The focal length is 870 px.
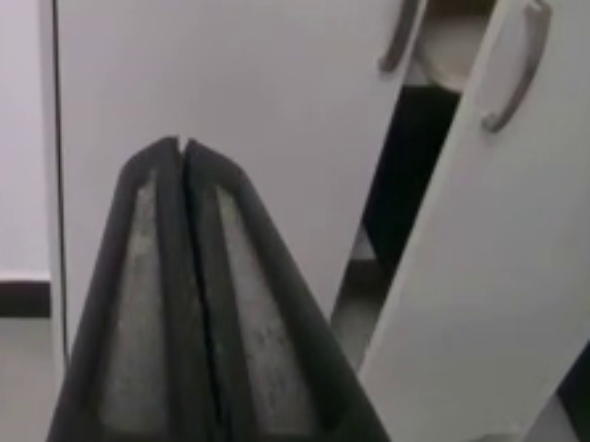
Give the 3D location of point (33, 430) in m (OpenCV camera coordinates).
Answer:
(-0.325, 0.261, 1.046)

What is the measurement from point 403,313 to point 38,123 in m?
0.436

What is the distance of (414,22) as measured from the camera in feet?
1.953

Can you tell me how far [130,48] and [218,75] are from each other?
64 mm

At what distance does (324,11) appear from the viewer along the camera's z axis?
0.574 metres

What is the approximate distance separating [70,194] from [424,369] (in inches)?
14.95

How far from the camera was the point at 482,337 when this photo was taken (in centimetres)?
83.0

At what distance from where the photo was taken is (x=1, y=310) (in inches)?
44.60

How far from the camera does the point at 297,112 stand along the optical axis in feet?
2.075

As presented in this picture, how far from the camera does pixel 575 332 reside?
2.891ft

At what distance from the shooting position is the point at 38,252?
1.068 meters

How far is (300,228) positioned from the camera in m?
0.720

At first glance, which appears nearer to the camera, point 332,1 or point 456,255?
point 332,1

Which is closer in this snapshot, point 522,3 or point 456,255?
point 522,3

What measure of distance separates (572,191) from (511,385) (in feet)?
0.938

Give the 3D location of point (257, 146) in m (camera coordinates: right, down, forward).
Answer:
(-0.030, -0.055, 0.647)

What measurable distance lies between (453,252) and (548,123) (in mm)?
130

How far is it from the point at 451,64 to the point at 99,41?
0.963 feet

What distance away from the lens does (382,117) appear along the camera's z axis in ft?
2.147

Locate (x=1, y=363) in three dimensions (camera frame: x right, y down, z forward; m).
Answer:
(-0.383, 0.188, 1.091)
